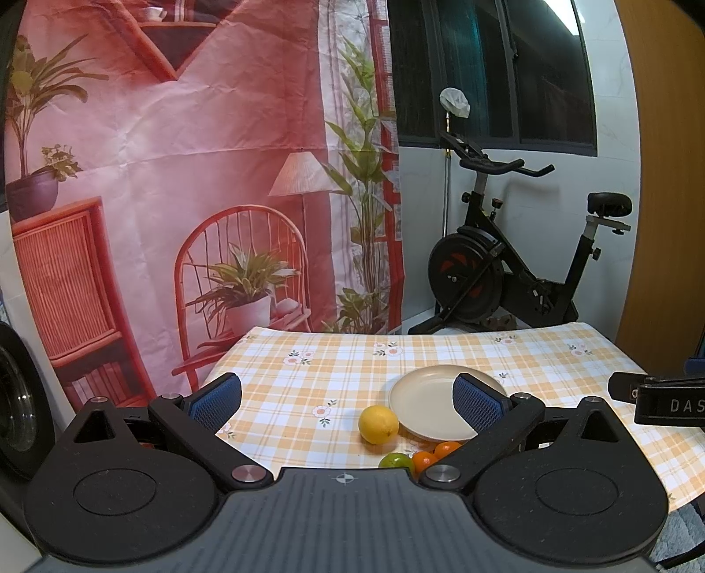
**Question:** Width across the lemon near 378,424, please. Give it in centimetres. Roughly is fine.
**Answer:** approximately 5 centimetres

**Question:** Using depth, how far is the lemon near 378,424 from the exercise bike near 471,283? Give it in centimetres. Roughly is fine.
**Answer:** approximately 131 centimetres

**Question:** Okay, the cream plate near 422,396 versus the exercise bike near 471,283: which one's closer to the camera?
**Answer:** the cream plate

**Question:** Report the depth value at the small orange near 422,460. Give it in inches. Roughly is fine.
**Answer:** approximately 15 inches

